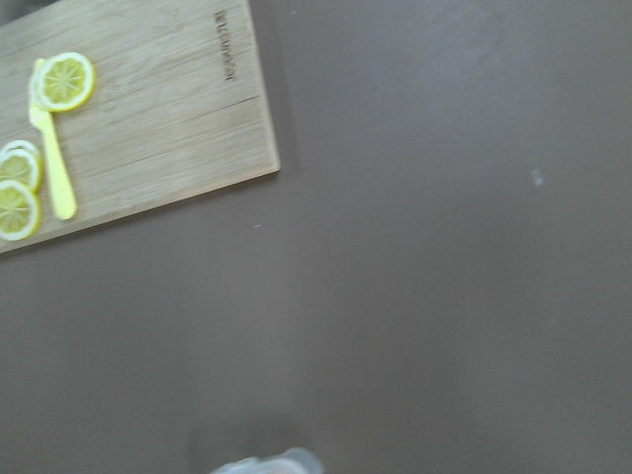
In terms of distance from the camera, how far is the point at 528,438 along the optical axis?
0.320 metres

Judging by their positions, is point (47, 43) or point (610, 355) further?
point (47, 43)

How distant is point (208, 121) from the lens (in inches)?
15.77

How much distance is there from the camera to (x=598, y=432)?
1.017ft

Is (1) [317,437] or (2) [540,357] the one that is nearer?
(2) [540,357]

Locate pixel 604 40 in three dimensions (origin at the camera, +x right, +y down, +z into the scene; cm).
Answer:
(21.6, -14.6, 34.0)

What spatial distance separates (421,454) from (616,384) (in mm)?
143

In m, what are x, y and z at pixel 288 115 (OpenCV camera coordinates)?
(-0.025, -0.106, 0.401)

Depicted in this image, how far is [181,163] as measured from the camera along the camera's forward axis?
40.3 cm

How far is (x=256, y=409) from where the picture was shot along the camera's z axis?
37.4cm

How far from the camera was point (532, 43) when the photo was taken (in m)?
0.354

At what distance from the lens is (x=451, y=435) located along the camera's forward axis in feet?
1.092

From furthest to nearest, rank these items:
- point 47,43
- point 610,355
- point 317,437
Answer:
point 47,43 → point 317,437 → point 610,355

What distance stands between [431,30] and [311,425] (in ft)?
1.098

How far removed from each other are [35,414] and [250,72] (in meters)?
0.374

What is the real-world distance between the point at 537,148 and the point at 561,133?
2.0cm

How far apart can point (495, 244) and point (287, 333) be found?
17.7 cm

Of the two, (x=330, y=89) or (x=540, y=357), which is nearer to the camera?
(x=540, y=357)

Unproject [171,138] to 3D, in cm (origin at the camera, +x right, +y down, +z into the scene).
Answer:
(-13.0, -8.7, 40.8)

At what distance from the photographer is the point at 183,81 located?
412 millimetres

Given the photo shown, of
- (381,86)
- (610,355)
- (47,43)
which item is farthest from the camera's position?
(47,43)

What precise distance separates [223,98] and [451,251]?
0.233m

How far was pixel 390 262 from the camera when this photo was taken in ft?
1.186
